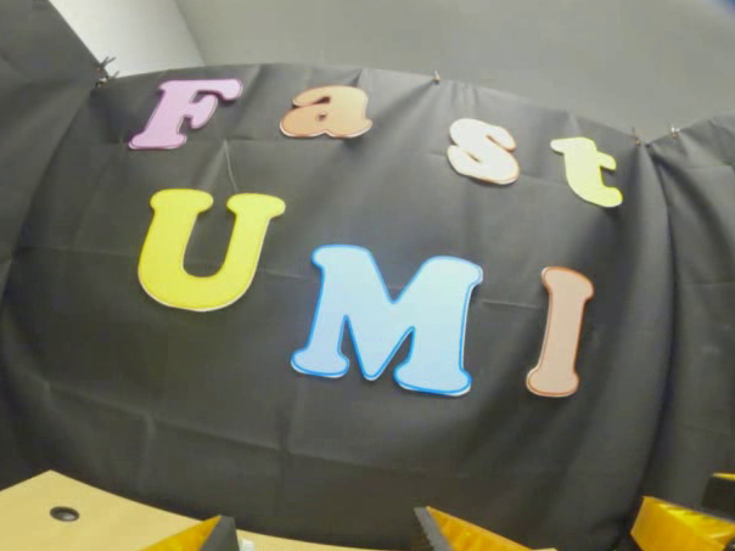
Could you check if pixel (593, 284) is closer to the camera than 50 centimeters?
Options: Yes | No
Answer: No
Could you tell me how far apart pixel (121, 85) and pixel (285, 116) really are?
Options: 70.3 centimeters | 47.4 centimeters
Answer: 70.3 centimeters
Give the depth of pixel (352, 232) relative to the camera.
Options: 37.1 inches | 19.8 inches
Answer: 37.1 inches
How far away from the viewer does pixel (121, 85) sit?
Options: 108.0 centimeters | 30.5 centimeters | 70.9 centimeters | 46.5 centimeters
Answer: 108.0 centimeters
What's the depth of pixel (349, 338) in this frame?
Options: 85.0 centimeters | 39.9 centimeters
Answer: 85.0 centimeters
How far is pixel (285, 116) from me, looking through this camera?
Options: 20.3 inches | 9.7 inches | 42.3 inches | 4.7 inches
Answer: 42.3 inches
